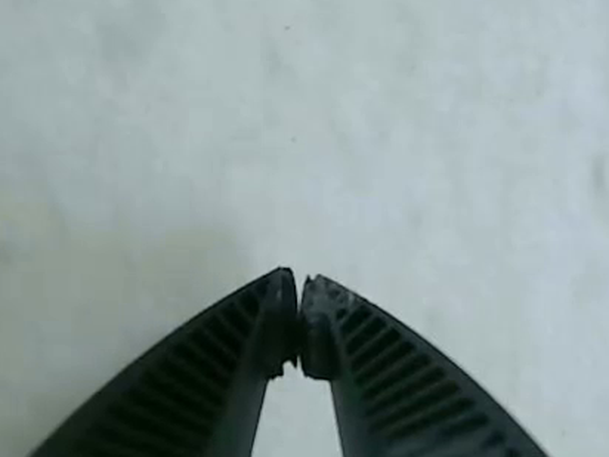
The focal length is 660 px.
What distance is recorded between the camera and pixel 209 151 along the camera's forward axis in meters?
0.173

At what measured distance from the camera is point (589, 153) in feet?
0.655

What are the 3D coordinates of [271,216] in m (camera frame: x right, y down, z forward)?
(-0.009, -0.003, 0.175)

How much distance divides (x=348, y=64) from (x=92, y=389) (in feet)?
0.349

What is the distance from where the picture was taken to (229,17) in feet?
0.588

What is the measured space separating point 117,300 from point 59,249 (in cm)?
1.8

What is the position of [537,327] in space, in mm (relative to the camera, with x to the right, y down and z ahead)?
(66, 28, 188)

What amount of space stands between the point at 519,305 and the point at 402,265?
37 mm

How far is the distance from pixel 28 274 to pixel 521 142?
13.8 centimetres

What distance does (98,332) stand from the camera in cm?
16.2

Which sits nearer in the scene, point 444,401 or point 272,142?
point 444,401

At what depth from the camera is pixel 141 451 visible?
0.295 feet

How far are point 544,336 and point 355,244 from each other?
62 mm

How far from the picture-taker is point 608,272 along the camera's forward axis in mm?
195

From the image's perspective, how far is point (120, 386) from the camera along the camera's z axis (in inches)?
3.97

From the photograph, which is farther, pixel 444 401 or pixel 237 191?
pixel 237 191

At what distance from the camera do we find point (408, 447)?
88mm

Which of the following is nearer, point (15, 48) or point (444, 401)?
point (444, 401)

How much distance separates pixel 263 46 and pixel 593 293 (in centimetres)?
11.9

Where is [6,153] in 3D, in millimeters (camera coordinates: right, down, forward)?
(-70, -18, 162)

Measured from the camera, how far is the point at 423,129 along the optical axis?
188 millimetres
